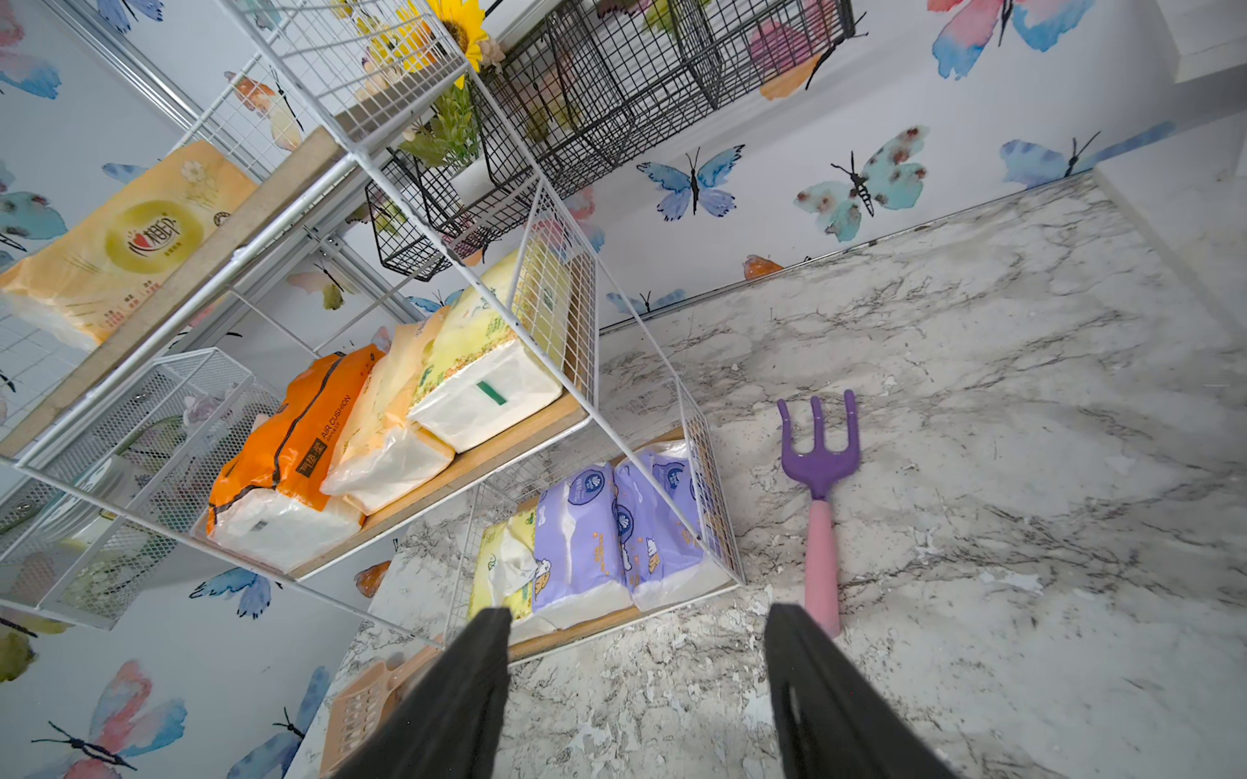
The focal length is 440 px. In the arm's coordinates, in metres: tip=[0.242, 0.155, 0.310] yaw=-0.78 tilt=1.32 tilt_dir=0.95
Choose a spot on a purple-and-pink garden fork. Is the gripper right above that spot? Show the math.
Purple-and-pink garden fork: at (819, 498)
Going straight down, the gripper lands: below the picture
Gap right in the picture ≈ 0.024 m
Gap up in the picture ≈ 0.191 m
Picture right, in the arm's axes = (cos(yaw), sin(yaw)) = (cos(-0.78), sin(-0.78)) = (0.711, -0.703)
Picture up, in the arm's axes = (-sin(yaw), cos(yaw)) = (0.703, 0.711)
Move = gap right · picture right + gap up · picture up = 0.024 · (0.711, -0.703) + 0.191 · (0.703, 0.711) = (0.151, 0.119) m
Goal = tip + move = (0.242, 0.155) + (0.151, 0.119) = (0.393, 0.274) m
Distance to move = √(0.151² + 0.119²) = 0.192 m
Lined up (within 0.02 m)? 0.192 ≥ 0.02, so no
